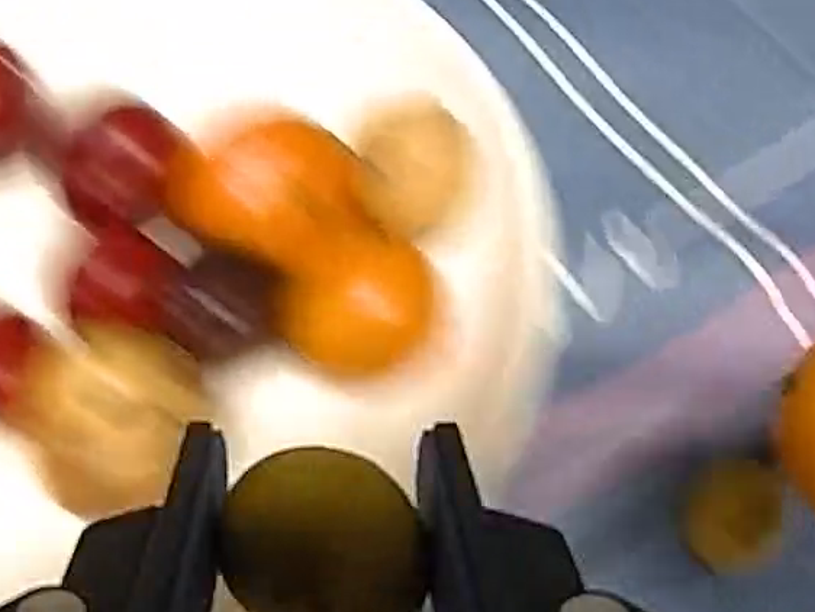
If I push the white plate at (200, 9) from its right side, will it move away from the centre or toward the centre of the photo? away from the centre
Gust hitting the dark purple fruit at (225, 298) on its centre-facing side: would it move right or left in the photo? left
